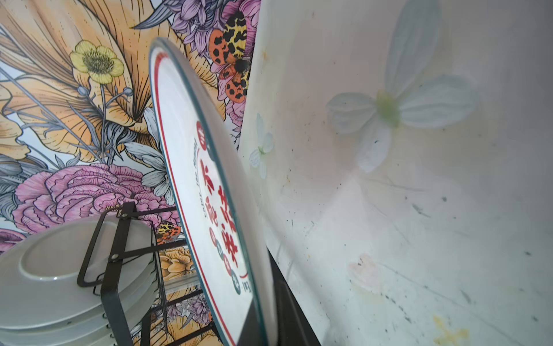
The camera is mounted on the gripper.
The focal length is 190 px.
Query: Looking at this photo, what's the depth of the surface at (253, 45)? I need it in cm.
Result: In this image, the depth of the surface at (253, 45) is roughly 38.6 cm.
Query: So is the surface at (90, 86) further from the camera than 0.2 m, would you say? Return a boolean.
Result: True
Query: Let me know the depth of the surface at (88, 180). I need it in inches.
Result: The surface at (88, 180) lies at roughly 17.4 in from the camera.
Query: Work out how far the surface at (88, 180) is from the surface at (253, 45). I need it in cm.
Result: The segment joining the surface at (88, 180) and the surface at (253, 45) has a length of 46.0 cm.
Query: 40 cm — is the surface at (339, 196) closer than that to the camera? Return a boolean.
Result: True
